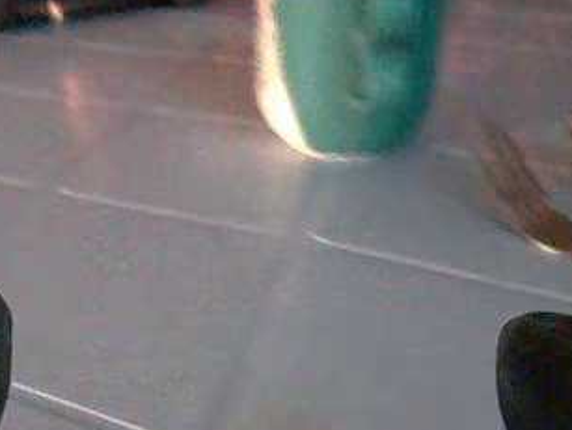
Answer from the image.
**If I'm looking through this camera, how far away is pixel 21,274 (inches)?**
I'd estimate 9.3 in.

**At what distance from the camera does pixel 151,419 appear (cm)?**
Approximately 17.6 cm.

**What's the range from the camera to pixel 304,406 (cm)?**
Approximately 18.3 cm.

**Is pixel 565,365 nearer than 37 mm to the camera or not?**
No.

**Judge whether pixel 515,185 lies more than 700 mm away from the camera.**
No.

